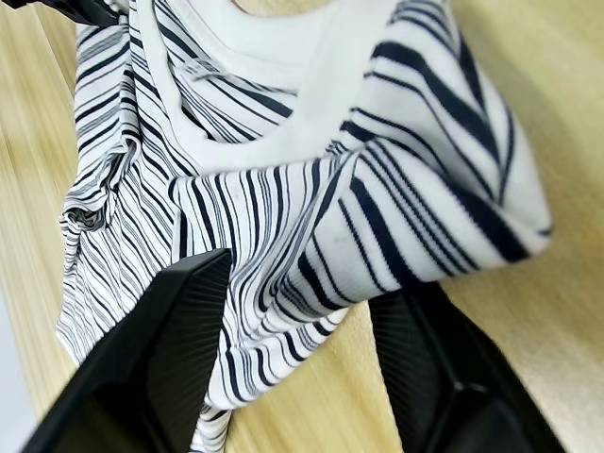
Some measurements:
Question: Please determine whether the spot at (89, 303) is closer to the camera than the white collar seen at (321, 85).
1) No
2) Yes
Answer: 1

Question: If I'm looking through this camera, how far away is the spot at (129, 48)?
1) 39.1 centimetres
2) 83.1 centimetres
3) 18.4 centimetres
Answer: 3

Question: Could you tell me how far apart the white collar seen at (321, 85) and the spot at (118, 93) really are?
1) 4.2 centimetres
2) 34.3 centimetres
3) 17.1 centimetres
4) 8.5 centimetres
Answer: 3

